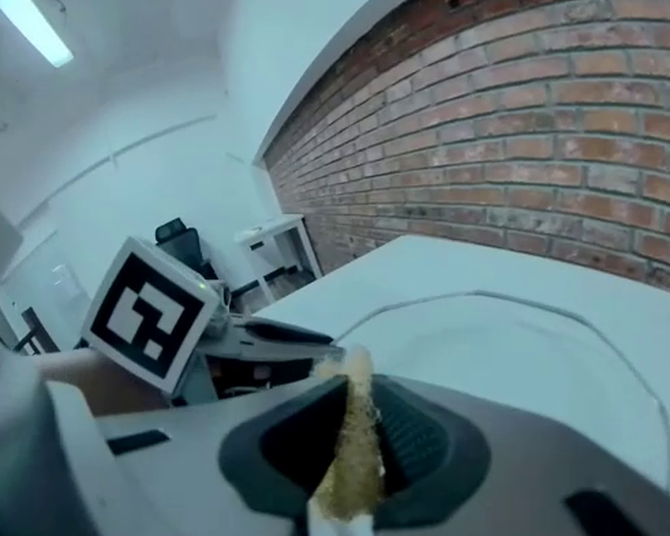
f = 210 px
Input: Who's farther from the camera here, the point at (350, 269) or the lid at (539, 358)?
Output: point at (350, 269)
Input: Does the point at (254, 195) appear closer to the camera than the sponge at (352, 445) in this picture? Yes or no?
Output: No
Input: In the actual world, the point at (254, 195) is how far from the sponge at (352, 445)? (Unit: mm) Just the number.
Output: 2512
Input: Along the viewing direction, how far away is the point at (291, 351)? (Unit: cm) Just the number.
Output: 15.5
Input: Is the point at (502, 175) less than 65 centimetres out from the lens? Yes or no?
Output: Yes
